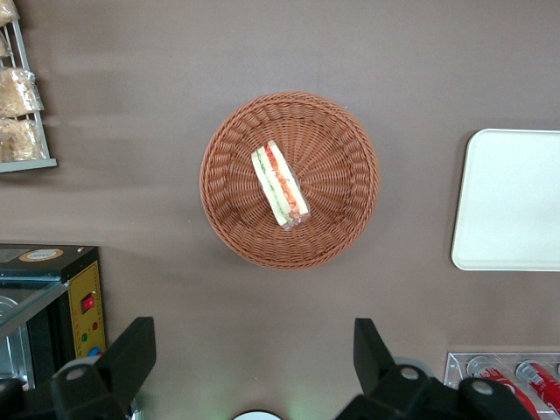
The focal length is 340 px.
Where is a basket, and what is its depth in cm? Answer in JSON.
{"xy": [327, 149], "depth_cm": 58.2}
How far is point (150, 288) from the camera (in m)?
0.648
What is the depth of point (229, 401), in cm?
71.2
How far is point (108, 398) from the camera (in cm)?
8.8
